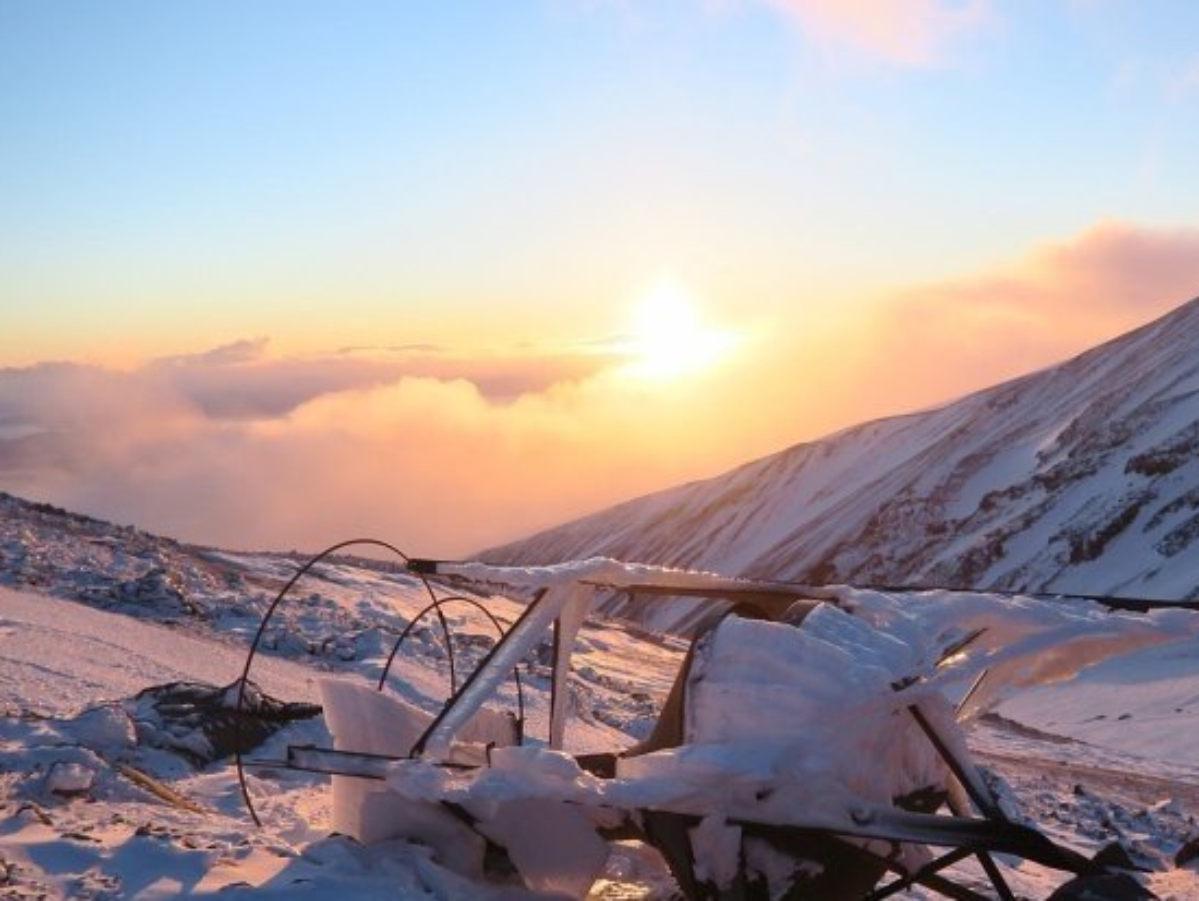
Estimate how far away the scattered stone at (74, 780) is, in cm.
820.3
